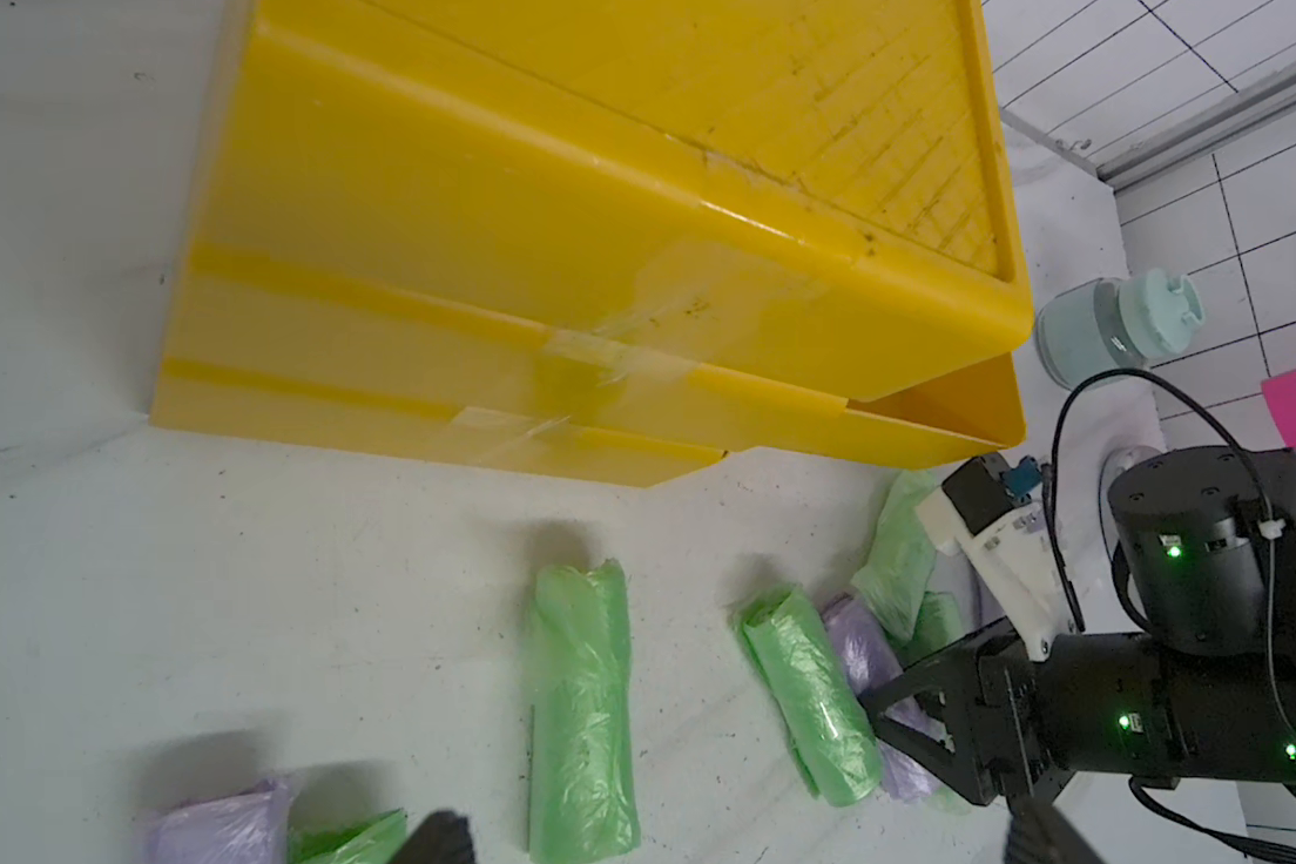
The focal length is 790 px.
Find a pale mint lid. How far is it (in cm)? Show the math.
Pixel: (1165, 317)
Edges: (1142, 272), (1182, 353)
Apparent size = sqrt((1182 - 1142)^2 + (353 - 272)^2) = 90 px
Real size: about 6.7 cm
Depth = focal length * real size / apparent size = 790 * 6.7 / 90 = 58.8 cm
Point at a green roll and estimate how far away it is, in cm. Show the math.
Pixel: (578, 615)
Edges: (534, 716), (629, 712)
Apparent size = sqrt((629 - 534)^2 + (716 - 712)^2) = 95 px
Real size: about 3.8 cm
Depth = focal length * real size / apparent size = 790 * 3.8 / 95 = 31.6 cm
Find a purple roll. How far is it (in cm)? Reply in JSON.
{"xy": [851, 626], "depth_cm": 42.4}
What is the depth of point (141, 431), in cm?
27.7
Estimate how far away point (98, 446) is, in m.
0.268
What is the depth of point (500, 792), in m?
0.319
